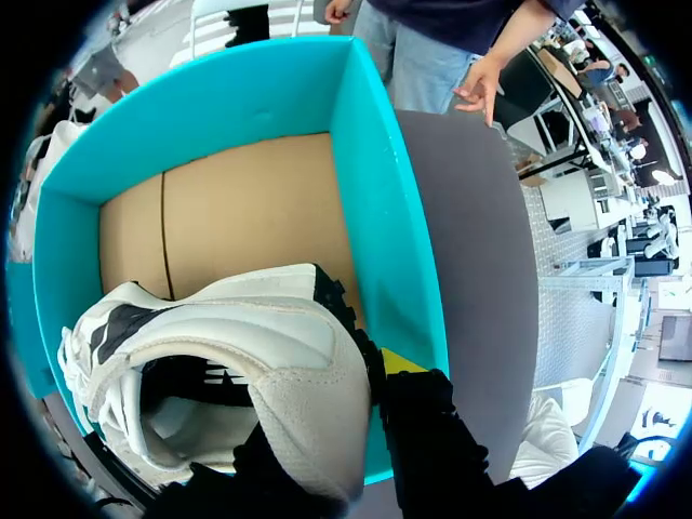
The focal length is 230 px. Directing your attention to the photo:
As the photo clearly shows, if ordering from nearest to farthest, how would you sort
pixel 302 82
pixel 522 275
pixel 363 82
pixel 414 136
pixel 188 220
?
pixel 363 82, pixel 302 82, pixel 188 220, pixel 414 136, pixel 522 275

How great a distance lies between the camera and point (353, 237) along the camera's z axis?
0.710 feet

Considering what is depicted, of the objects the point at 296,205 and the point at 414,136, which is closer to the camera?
the point at 296,205

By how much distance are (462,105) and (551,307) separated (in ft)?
6.300

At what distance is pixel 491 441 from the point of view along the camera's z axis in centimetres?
29.2

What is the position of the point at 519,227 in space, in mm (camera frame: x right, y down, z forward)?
(261, -64, 308)

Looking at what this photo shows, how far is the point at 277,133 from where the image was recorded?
20.5cm

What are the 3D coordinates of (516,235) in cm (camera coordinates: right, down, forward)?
(24.9, -5.0, 30.5)

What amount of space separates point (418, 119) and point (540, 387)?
235.0 cm

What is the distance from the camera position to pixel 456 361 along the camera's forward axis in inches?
10.51

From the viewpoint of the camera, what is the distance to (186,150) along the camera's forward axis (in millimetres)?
166

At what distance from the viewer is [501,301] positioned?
0.289 metres

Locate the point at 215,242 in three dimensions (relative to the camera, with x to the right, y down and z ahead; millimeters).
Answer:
(-150, -24, 199)

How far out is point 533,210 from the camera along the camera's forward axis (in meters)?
1.374

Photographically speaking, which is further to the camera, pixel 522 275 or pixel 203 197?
pixel 522 275

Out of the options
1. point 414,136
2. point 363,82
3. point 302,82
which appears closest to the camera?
point 363,82

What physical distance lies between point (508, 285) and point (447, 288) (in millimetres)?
121

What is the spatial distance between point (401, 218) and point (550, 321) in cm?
211.2

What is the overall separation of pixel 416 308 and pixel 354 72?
6.36 inches

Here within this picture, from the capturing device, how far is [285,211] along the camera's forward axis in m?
0.217

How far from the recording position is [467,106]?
298 millimetres

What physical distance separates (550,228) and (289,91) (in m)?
2.124

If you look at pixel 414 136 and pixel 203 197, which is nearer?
pixel 203 197
